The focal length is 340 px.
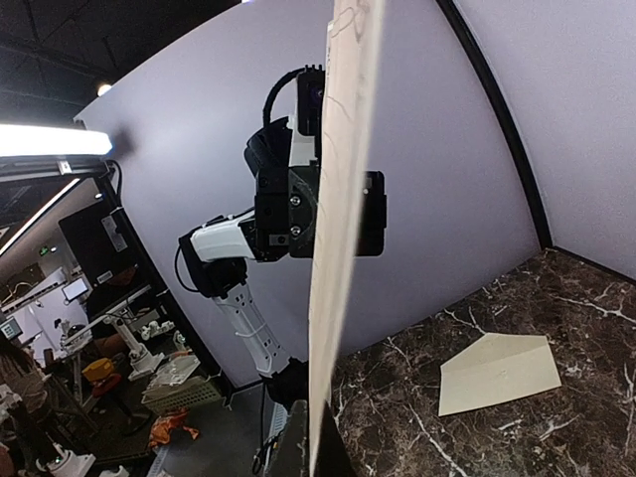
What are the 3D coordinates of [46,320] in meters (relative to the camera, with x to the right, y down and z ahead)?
(-3.054, 0.944, 3.077)

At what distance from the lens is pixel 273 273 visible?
2.770 feet

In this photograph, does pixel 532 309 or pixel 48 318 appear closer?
pixel 532 309

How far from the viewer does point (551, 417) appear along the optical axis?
1.216ft

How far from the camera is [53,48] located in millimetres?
2285

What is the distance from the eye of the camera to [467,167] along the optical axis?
789 mm

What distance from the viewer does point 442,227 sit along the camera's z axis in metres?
0.818

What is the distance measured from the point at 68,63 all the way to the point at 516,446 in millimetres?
3878

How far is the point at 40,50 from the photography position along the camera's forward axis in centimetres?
201.6

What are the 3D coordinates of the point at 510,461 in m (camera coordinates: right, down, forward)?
(0.283, 0.312, 0.350)

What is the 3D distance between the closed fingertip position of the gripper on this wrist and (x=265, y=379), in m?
0.602

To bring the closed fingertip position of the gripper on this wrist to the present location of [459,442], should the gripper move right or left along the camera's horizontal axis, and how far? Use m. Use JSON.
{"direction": "right", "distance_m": 0.236}

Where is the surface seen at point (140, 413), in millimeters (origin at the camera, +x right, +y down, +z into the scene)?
(-1570, 1631, 2635)

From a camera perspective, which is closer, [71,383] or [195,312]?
[195,312]

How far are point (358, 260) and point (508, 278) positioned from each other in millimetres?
398

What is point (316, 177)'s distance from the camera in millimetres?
224

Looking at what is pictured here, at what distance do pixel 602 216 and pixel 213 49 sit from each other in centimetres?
97.9

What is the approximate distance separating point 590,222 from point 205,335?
1.026 metres

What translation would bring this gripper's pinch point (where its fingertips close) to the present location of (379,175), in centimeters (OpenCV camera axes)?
(5.6, -10.3, 17.3)

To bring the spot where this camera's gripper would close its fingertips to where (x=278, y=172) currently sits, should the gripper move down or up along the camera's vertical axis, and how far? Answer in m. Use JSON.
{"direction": "up", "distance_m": 0.102}

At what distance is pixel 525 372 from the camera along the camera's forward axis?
1.576 ft

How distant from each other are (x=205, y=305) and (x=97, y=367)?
7.655 ft

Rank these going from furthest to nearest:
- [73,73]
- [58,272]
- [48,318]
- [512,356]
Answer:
[58,272] > [48,318] > [73,73] > [512,356]

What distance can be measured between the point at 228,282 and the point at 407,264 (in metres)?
0.463

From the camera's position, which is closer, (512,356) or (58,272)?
(512,356)

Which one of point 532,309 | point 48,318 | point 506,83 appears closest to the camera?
point 532,309

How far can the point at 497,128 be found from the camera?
76.8 centimetres
